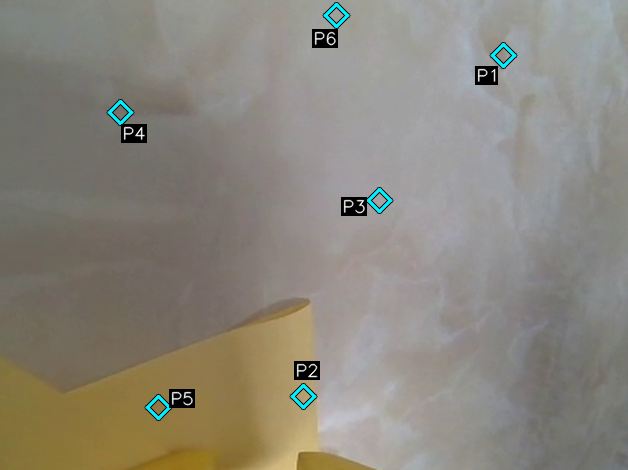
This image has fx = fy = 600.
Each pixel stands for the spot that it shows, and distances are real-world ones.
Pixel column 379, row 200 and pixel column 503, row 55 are 2.0 inches apart.
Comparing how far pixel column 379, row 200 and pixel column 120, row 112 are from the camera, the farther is pixel column 379, row 200.
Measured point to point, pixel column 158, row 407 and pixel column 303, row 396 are 1.2 inches apart.
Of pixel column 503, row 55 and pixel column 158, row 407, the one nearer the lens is pixel column 158, row 407.
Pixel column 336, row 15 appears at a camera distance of 3.9 inches.
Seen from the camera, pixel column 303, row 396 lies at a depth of 4.2 inches.
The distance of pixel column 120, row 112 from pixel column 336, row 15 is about 1.7 inches.
